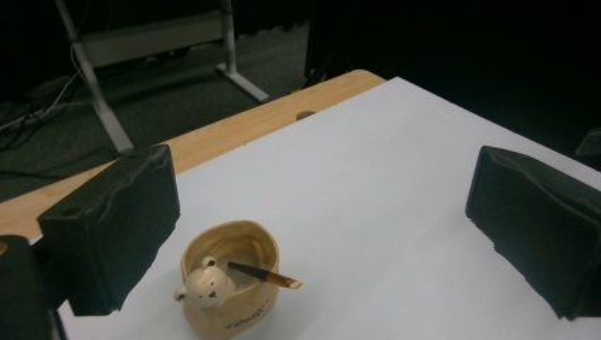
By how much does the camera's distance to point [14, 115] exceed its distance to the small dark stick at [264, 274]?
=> 125.9 centimeters
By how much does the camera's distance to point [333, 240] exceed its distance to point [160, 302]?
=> 6.6 centimeters
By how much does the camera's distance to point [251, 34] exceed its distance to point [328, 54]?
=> 82.2 centimeters
